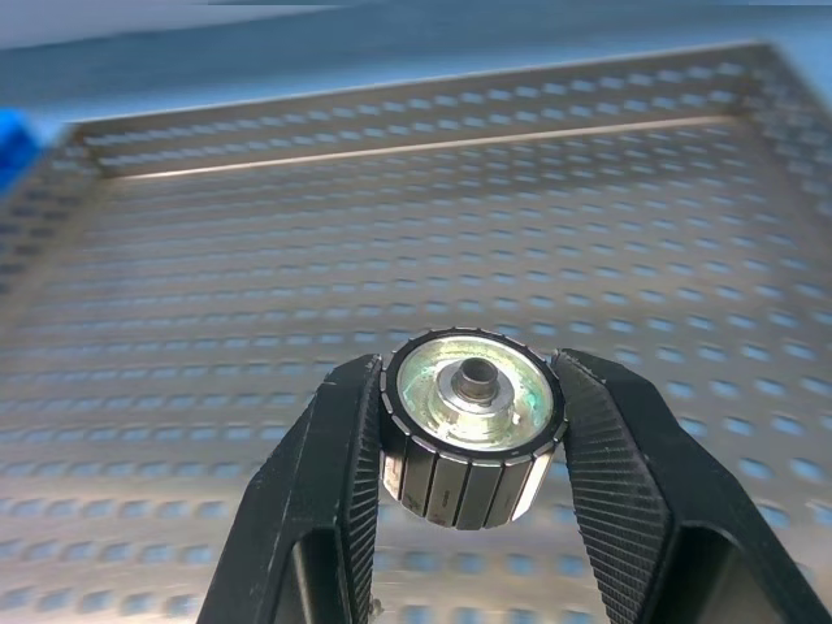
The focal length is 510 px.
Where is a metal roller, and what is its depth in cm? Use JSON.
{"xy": [472, 423], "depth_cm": 8.6}
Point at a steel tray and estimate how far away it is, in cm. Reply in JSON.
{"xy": [625, 208], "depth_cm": 26.7}
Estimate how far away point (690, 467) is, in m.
0.06
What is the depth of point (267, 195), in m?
0.32
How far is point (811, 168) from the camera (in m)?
0.25
